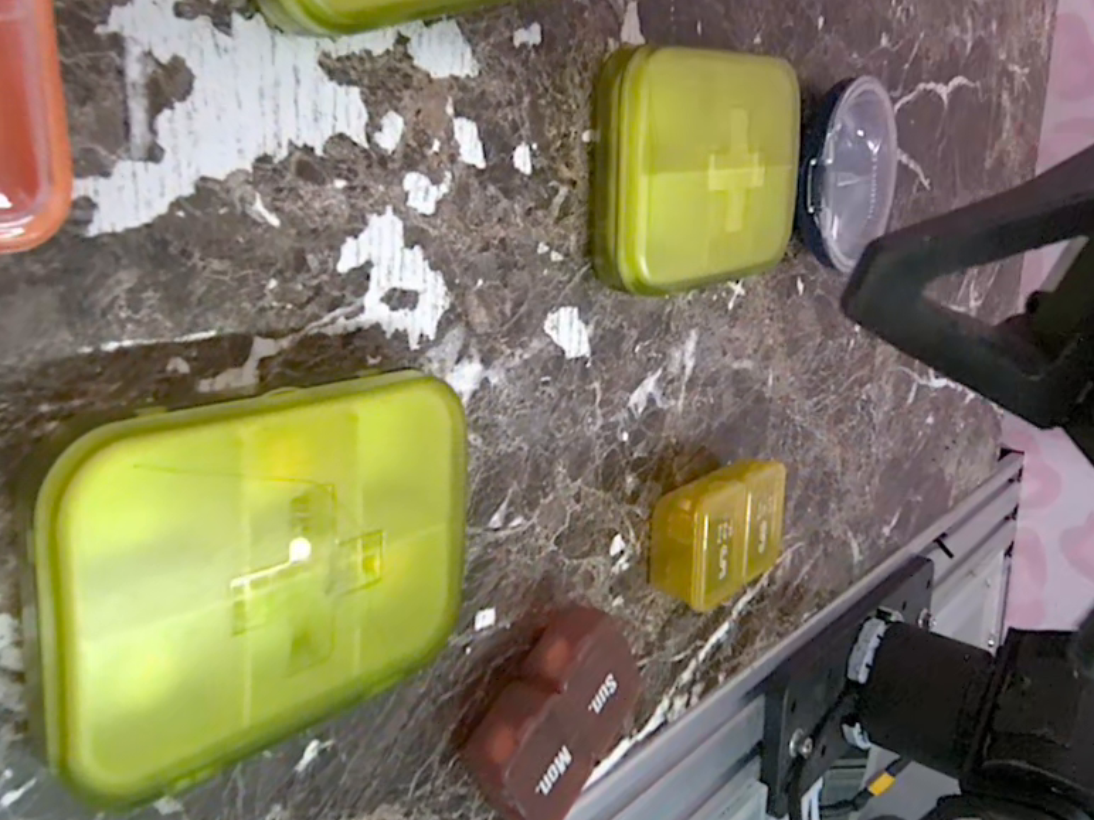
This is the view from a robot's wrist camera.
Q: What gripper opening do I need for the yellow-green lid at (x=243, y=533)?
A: Looks like 9.4 cm.
